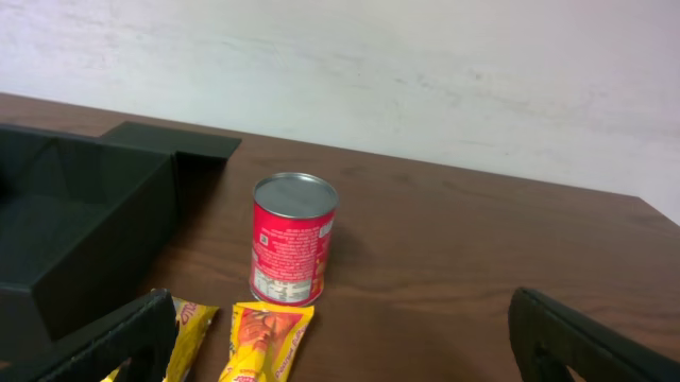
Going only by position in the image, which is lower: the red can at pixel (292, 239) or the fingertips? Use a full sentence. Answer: The fingertips are lower in the image.
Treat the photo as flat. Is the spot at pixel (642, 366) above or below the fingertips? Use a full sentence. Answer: In the photo, the spot at pixel (642, 366) is below the fingertips.
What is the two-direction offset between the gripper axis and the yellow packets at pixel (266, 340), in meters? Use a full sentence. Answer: It's 0.049 meters to the left and 0.121 meters down in the gripper's frame.
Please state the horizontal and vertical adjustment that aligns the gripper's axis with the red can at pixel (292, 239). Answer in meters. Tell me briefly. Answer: Move 0.035 meters to the left and 0.073 meters down.
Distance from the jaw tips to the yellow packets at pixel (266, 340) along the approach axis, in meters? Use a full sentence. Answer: In the pointing direction, the distance still to close between the jaws and the yellow packets at pixel (266, 340) is 0.099 meters.
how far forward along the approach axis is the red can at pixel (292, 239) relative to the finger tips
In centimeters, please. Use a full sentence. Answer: The approach depth from the fingertips to the red can at pixel (292, 239) is about 15.1 centimeters.
